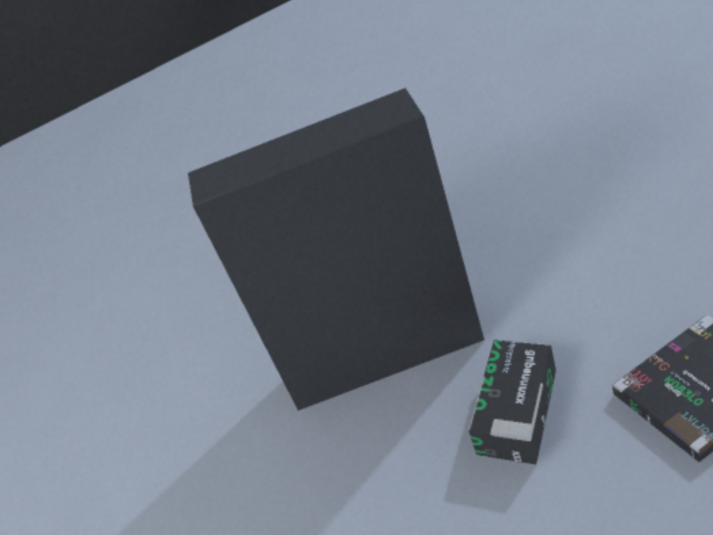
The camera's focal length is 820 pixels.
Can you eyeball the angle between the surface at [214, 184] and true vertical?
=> 90 degrees.
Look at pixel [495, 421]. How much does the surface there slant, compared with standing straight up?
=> 90 degrees.
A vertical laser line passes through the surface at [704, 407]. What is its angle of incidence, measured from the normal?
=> 0 degrees.
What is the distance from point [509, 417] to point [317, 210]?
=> 129 mm.
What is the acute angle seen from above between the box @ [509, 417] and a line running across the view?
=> 70 degrees.
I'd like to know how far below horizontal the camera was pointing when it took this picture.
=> 42 degrees.
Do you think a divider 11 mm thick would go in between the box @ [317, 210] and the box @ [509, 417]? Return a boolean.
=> True
